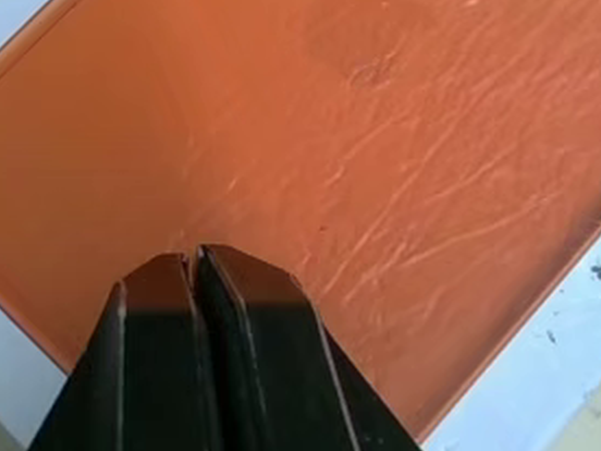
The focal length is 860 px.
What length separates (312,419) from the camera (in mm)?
67

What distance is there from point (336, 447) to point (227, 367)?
0.039 feet

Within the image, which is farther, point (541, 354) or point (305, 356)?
point (541, 354)

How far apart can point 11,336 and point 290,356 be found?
0.147 ft

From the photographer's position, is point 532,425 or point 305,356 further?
point 532,425

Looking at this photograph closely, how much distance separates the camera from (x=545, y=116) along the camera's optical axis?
0.111 metres

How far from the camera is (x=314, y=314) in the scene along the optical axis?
0.255ft

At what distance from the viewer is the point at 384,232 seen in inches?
4.20

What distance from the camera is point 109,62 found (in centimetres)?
11.7

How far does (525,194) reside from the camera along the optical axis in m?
0.108

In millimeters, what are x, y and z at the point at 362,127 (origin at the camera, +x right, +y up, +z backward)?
(7, 13, -112)

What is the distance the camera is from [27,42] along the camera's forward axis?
0.385ft

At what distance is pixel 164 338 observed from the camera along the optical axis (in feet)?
0.238

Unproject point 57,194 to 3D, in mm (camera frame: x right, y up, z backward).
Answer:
(-32, 4, -109)

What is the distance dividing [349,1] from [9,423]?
71 mm

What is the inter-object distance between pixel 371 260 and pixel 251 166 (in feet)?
0.064

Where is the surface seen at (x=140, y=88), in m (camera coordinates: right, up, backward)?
(-0.022, 0.019, -0.115)

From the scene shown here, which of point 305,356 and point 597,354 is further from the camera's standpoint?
point 597,354

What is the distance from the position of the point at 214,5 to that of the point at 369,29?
2.2 cm

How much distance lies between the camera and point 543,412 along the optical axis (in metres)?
0.100
